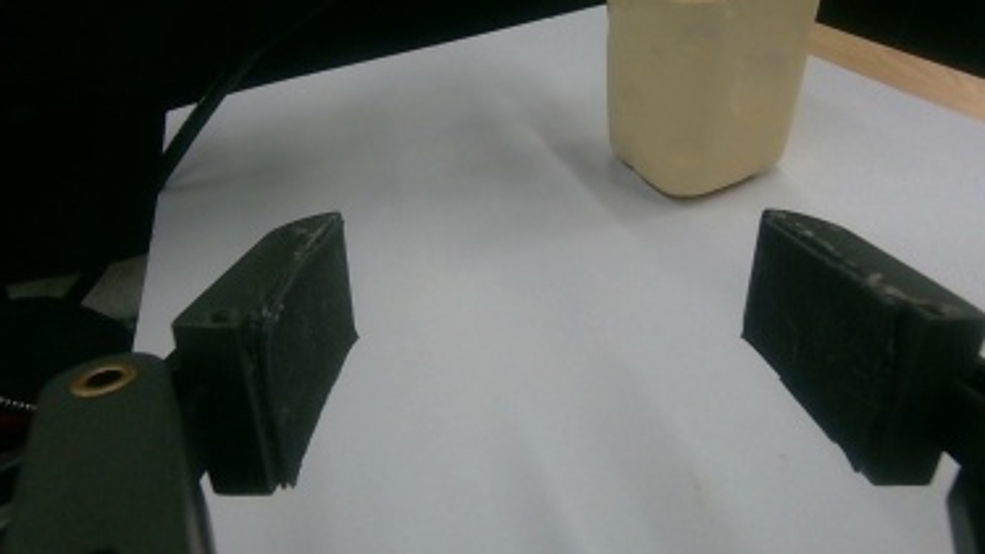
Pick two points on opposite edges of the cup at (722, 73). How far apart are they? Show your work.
Real size ≈ 9.8 cm
Edge pixels: (608, 73), (802, 73)
Apparent size = 802 - 608 = 194 px
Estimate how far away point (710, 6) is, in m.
0.247
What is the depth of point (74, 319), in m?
0.322
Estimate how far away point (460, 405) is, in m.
0.233
